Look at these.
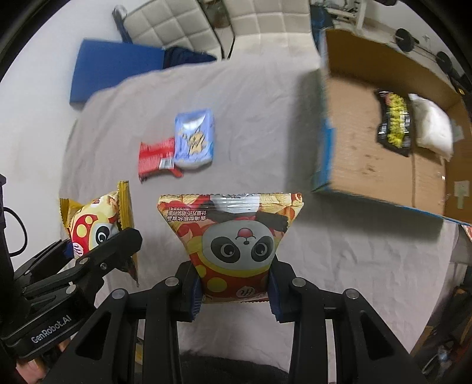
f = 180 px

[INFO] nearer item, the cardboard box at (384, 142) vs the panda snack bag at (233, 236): the panda snack bag
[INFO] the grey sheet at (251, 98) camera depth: 29 cm
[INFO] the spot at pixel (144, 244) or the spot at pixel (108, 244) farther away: the spot at pixel (144, 244)
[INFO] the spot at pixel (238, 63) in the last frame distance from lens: 30 cm
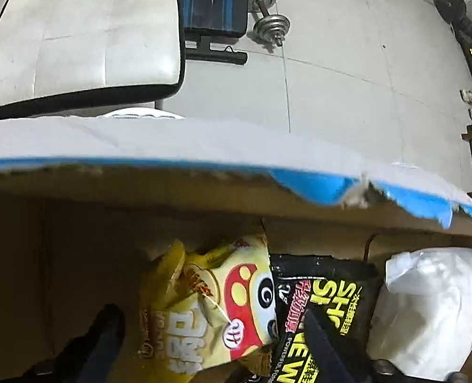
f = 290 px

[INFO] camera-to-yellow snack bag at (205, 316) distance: 10 cm
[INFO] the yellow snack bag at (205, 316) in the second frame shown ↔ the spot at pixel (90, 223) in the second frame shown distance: 8 cm
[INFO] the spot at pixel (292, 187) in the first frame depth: 26 cm
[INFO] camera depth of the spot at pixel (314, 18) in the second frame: 113 cm
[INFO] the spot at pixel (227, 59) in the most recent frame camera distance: 97 cm
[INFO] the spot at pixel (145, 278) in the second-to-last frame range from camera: 32 cm
